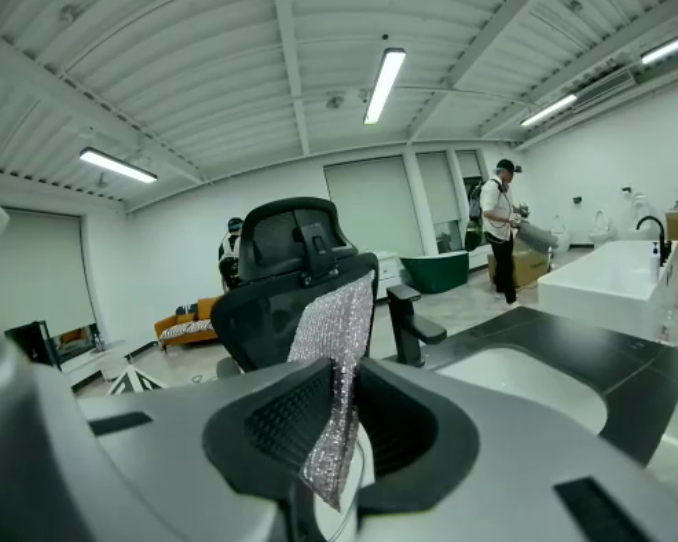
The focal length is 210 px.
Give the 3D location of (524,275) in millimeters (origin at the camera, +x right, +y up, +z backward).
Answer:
(2520, -101, -2250)

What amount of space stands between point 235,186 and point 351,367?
4068 mm

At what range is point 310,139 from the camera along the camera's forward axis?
3075mm

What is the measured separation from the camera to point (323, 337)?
0.13 metres

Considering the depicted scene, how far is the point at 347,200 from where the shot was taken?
143.52 inches

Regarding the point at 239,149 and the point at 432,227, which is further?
the point at 432,227

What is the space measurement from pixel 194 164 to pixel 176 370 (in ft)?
10.36

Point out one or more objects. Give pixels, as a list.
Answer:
- glittery silver mesh scrubber (339, 359)

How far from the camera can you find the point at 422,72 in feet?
5.81

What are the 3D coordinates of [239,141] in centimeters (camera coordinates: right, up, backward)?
(-150.4, 191.8, -263.5)

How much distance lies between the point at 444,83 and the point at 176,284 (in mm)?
5449

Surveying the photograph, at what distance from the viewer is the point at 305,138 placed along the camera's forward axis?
2.75 m

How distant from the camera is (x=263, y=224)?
500mm

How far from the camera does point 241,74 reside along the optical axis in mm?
1454

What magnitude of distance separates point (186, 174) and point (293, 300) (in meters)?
3.60

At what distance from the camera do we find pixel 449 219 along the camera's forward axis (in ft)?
12.71

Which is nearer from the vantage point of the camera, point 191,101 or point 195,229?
point 191,101

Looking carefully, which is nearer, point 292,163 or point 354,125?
point 354,125
